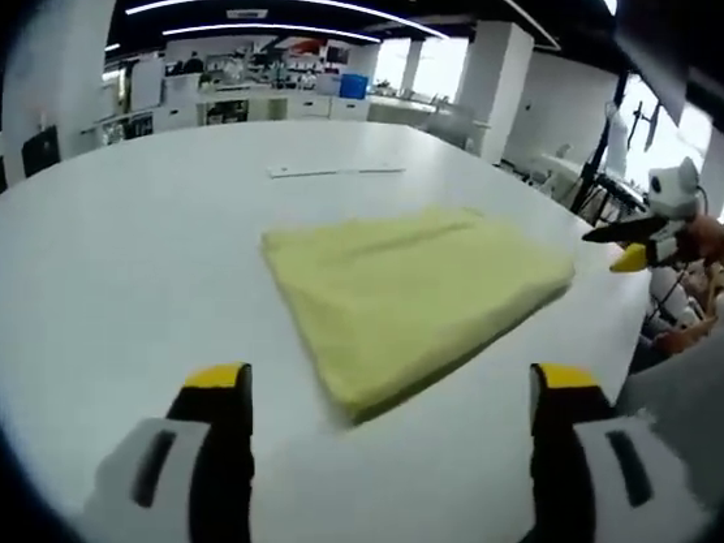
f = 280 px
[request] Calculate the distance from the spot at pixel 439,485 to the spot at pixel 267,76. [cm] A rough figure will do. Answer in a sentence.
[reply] The vector from the spot at pixel 439,485 to the spot at pixel 267,76 has a length of 618 cm.
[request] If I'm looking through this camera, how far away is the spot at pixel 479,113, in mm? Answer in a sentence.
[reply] The spot at pixel 479,113 sits 3483 mm from the camera.
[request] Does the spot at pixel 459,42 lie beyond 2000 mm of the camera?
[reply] yes
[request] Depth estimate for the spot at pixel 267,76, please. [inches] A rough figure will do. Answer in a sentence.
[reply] From where the picture was taken, the spot at pixel 267,76 is about 170 in away.
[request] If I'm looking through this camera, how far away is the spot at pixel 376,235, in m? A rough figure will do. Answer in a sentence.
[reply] The spot at pixel 376,235 is at a depth of 0.35 m.
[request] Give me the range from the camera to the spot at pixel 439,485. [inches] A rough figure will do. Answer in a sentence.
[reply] The range from the camera to the spot at pixel 439,485 is 5 in.
